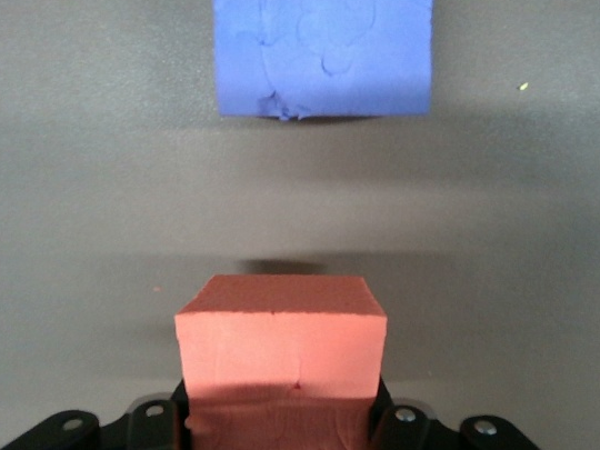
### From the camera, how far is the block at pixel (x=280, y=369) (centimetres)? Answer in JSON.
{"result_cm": 12.2}

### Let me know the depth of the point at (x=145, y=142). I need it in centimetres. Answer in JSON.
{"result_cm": 18.8}

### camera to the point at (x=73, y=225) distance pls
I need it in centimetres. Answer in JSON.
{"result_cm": 19.9}

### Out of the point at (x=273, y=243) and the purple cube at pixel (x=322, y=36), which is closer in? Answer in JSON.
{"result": "purple cube at pixel (x=322, y=36)"}

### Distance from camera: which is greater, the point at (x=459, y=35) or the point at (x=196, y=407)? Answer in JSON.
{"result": "point at (x=459, y=35)"}

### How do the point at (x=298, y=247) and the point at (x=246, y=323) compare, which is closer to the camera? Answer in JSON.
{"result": "point at (x=246, y=323)"}

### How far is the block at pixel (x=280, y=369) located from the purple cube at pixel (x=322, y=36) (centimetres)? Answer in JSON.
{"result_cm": 9.4}

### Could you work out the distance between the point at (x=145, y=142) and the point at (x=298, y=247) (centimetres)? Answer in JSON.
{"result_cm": 8.1}

